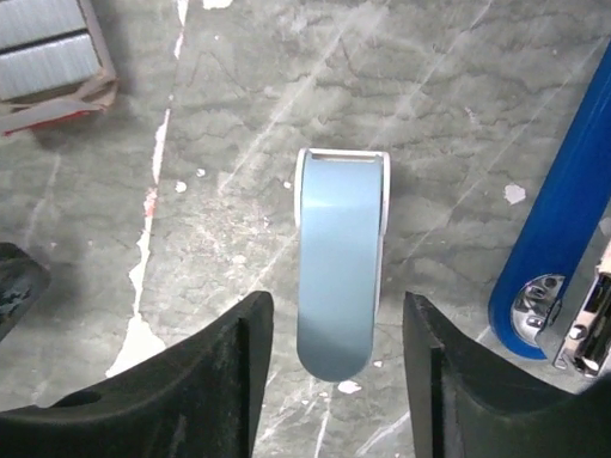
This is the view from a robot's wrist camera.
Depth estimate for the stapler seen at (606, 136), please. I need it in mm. 151
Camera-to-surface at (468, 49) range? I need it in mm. 156
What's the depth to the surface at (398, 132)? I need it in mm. 166
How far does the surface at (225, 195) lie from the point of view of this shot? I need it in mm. 179
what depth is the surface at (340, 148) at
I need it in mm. 170
